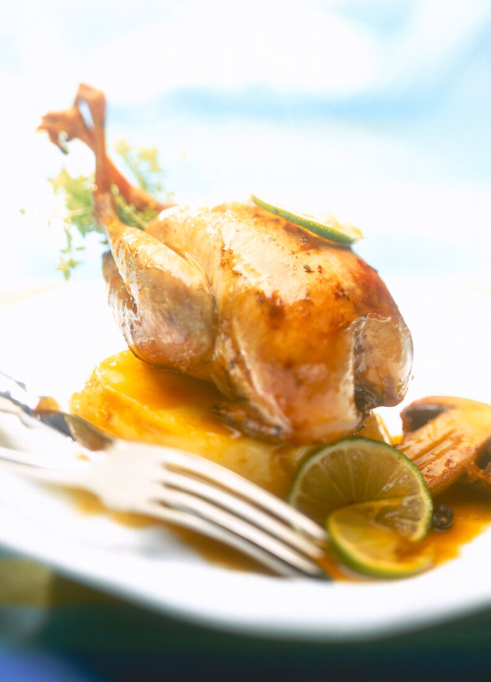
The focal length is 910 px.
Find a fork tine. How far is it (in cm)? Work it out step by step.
Location: (237, 539)
Edges: (150, 502), (327, 575)
Size in pixels = √((327 - 150)² + (575 - 502)²) = 191 px
Actual size ≈ 4.9 cm
Distance = focal length × actual size / size in pixels = 910 × 4.9 / 191 = 23.3 cm
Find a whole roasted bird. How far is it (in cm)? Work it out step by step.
Location: (247, 305)
Edges: (43, 128), (394, 403)
Size in pixels = √((394 - 43)² + (403 - 128)²) = 446 px
Actual size ≈ 14.6 cm
Distance = focal length × actual size / size in pixels = 910 × 14.6 / 446 = 29.8 cm
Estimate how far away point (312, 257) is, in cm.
29.6
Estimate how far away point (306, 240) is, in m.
0.305
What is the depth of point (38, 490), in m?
0.261
